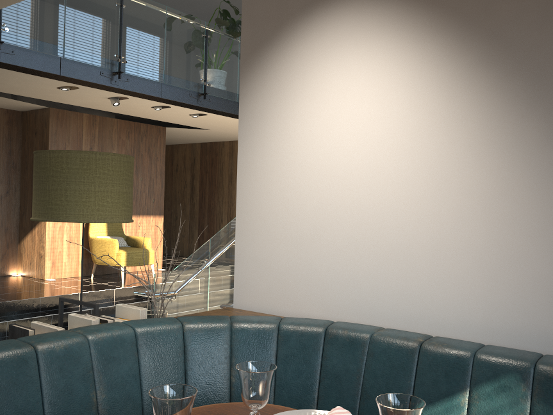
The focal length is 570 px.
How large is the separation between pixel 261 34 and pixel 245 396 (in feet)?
5.32

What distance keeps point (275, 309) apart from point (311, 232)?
1.20 feet

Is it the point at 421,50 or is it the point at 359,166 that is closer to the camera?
the point at 421,50

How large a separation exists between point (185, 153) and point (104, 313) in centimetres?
646

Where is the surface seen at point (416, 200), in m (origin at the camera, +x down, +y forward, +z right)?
(-0.03, 1.99, 0.49)

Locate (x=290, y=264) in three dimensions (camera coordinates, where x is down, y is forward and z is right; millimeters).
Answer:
(232, 2320, 58)

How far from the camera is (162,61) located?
7.68m

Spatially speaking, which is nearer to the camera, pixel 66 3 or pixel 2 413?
pixel 2 413

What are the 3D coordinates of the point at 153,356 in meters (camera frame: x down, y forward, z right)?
(0.49, 1.89, -0.41)

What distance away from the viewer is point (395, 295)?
2036 mm

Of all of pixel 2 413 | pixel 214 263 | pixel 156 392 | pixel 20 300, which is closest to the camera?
pixel 156 392

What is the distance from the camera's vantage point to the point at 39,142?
29.8ft

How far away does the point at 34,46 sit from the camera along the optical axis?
6249 mm

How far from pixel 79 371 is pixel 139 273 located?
28.0 feet

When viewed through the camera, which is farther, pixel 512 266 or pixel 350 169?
pixel 350 169

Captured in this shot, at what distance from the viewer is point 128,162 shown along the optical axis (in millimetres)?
2514

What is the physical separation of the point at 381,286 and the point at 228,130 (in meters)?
9.16

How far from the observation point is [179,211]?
13.7m

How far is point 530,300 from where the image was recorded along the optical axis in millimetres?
1755

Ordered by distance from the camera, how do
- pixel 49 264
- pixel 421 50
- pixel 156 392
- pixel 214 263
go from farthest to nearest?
pixel 49 264
pixel 214 263
pixel 421 50
pixel 156 392

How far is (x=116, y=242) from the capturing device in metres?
8.80

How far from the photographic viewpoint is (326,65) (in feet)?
7.32

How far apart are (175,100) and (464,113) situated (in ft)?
21.3
